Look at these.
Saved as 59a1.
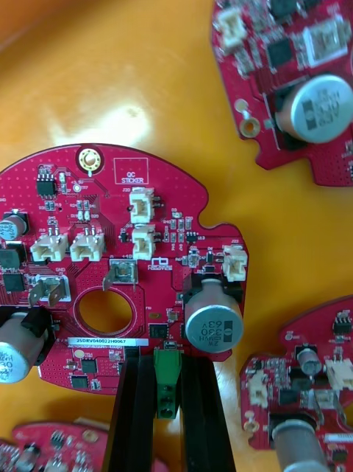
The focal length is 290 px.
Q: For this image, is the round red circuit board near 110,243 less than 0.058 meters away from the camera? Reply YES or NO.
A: NO
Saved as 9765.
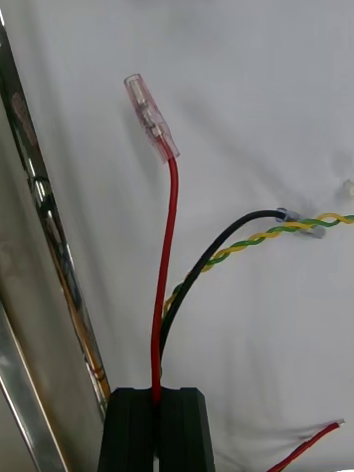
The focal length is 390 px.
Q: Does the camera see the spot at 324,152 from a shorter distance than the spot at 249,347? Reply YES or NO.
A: YES
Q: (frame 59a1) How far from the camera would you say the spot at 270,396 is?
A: 0.104 meters
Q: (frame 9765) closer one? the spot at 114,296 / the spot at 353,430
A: The spot at 114,296
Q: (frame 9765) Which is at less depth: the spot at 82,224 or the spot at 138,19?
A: The spot at 138,19
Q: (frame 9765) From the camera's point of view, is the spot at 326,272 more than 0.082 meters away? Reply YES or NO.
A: YES
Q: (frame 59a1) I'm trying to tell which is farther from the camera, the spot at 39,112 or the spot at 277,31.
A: The spot at 39,112
